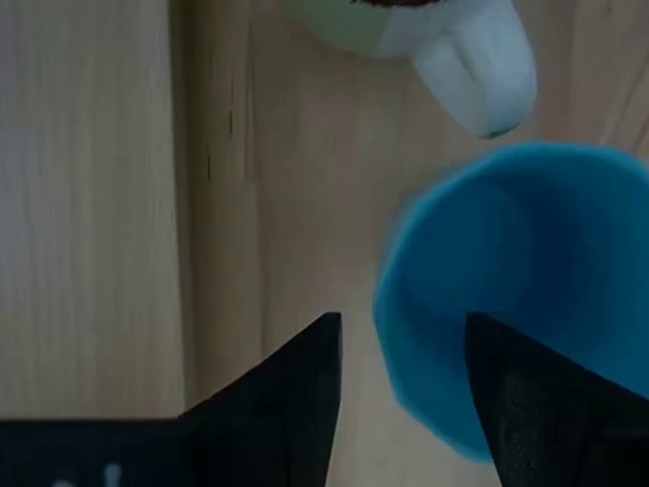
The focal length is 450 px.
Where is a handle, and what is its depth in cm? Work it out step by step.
Location: (474, 67)
Edges: (443, 105), (528, 40)
Size in the image = √((528 − 443)² + (105 − 40)²) = 107 px
Physical size ≈ 2.9 cm
Distance = focal length × physical size ÷ size in the image = 450 × 2.9 ÷ 107 = 12.2 cm
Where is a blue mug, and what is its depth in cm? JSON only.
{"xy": [552, 242], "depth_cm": 16.8}
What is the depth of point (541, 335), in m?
0.159
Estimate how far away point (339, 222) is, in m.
0.202
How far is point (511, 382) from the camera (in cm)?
7.9
